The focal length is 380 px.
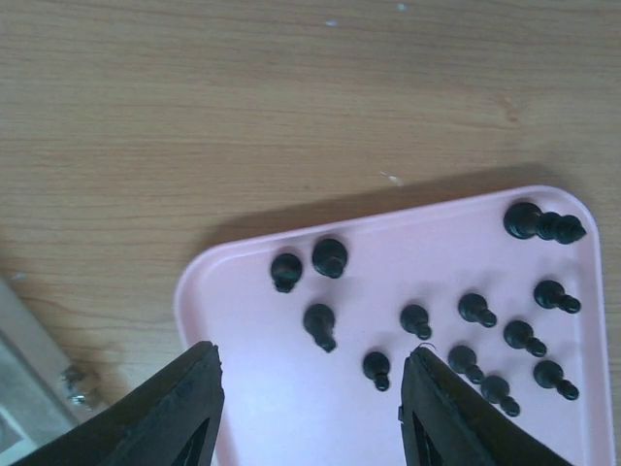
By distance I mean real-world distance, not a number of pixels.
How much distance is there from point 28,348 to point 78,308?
0.093ft

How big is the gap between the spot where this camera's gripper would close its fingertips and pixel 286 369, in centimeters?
12.5

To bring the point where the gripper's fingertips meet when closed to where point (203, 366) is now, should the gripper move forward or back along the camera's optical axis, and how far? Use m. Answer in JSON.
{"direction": "back", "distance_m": 0.018}

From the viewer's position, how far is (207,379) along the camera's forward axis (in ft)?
0.26

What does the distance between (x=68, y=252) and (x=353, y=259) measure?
153mm

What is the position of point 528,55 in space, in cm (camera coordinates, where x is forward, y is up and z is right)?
(19.1, 9.0, 11.1)

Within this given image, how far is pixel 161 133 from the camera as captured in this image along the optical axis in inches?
7.63

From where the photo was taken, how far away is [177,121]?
0.19 meters

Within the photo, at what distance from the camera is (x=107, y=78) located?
189 millimetres

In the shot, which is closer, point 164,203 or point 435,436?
point 435,436

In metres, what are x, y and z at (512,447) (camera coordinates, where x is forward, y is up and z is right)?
(0.052, -0.030, 0.028)

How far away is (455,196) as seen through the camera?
0.20m

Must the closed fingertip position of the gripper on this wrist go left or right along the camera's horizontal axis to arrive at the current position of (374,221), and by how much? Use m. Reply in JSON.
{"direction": "right", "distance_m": 0.032}

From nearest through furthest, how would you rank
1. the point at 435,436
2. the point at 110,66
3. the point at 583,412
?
the point at 435,436 → the point at 110,66 → the point at 583,412

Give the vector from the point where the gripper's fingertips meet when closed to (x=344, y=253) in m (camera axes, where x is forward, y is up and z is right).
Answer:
(0.102, 0.023, 0.016)

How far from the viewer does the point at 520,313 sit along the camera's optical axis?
0.687ft

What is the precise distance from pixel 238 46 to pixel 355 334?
16.2 centimetres

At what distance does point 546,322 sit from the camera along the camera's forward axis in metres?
0.21

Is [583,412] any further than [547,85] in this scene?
Yes

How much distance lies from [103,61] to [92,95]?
0.02 meters

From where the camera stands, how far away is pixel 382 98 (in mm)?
193

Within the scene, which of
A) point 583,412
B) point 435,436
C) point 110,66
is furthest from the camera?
point 583,412

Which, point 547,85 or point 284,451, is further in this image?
point 284,451

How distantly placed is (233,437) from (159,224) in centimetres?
12.8

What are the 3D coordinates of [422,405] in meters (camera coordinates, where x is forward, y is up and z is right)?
(0.077, -0.035, 0.023)

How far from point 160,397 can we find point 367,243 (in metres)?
0.15

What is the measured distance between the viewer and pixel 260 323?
0.681ft
